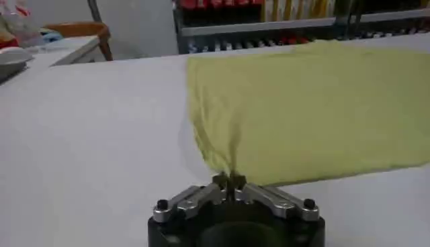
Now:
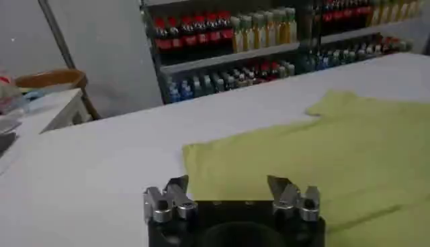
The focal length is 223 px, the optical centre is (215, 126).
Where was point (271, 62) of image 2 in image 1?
[300, 38]
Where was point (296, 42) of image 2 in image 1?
[332, 17]
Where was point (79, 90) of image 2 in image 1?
[96, 37]
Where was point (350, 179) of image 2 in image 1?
[347, 139]
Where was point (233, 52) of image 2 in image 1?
[260, 21]
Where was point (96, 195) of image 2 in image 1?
[79, 121]
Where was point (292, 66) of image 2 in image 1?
hidden
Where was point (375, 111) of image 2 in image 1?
[399, 82]
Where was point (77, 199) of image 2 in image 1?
[61, 122]
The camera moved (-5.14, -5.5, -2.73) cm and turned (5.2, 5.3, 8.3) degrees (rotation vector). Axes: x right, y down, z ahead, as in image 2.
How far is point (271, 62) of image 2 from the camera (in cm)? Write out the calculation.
Match in image 1: (300, 38)
Lens distortion: small
Without the rotation = (300, 38) rotated by (-5.2, -5.3, -8.3) degrees = (264, 54)
Parallax in y = 54 − 62 = -8 px, too small to triangulate
Depth ≈ 148.9 cm
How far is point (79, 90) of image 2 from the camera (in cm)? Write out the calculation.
Match in image 1: (96, 37)
Lens distortion: small
Without the rotation = (96, 37) rotated by (-5.2, -5.3, -8.3) degrees = (61, 75)
Parallax in x = 61 − 79 = -18 px
Pixels from centre = 61 − 215 = -154 px
Depth = (focal length × move right − pixels from centre × move ahead) ÷ parallax = (223 × (-5.14) − (-154) × (-2.73)) ÷ (-18) = (-1146.22 − 420.42) ÷ (-18) = -1566.64 ÷ (-18) = 87.0 cm
